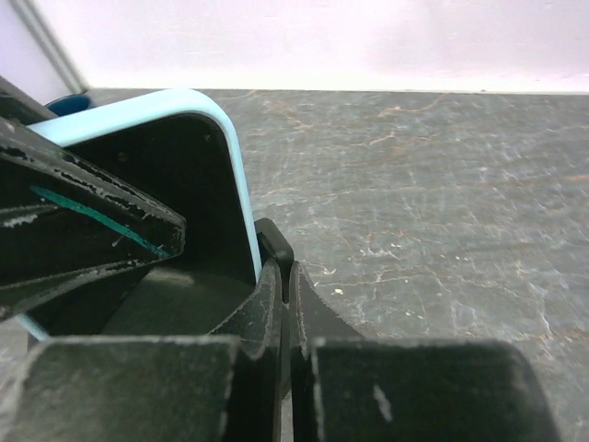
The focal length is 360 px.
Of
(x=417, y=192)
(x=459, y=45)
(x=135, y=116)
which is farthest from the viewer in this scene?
(x=459, y=45)

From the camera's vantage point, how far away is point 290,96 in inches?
22.90

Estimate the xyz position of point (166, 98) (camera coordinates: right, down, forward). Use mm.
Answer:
(-31, -30, 88)

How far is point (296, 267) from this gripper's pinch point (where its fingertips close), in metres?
0.013

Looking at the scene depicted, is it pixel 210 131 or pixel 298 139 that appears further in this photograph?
pixel 298 139

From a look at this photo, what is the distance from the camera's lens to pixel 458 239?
1.155 feet

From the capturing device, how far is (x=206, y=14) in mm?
578

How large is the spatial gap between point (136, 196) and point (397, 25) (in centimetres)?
52.7

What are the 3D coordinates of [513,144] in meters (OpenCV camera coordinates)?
(0.264, -0.093, 0.427)

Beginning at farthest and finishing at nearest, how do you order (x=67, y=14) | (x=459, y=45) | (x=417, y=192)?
(x=67, y=14), (x=459, y=45), (x=417, y=192)

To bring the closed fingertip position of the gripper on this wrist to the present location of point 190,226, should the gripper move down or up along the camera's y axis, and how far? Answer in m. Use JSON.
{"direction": "up", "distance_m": 0.019}

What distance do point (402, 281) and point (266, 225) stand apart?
0.738ft

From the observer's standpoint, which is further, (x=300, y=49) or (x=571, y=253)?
(x=300, y=49)

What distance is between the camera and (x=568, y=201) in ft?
1.183

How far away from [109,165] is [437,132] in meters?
0.452

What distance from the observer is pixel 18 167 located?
0.071 metres

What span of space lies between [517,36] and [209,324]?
0.546 metres

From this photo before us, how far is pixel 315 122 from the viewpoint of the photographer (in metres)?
0.523

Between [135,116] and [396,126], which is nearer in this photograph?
[135,116]

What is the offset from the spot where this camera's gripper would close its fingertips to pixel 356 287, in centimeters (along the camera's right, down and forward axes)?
(6.1, 4.1, 18.8)

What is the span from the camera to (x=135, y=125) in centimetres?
8.6

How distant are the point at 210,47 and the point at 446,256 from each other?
52.2 cm

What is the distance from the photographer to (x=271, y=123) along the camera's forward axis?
0.539 metres

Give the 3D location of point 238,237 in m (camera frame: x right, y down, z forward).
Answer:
(-0.019, 0.005, 0.126)

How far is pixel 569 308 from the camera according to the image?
292 millimetres

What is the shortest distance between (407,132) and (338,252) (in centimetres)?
21.2

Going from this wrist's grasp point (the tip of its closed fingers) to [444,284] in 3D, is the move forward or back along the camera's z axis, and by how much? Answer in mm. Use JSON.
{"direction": "forward", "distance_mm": 175}
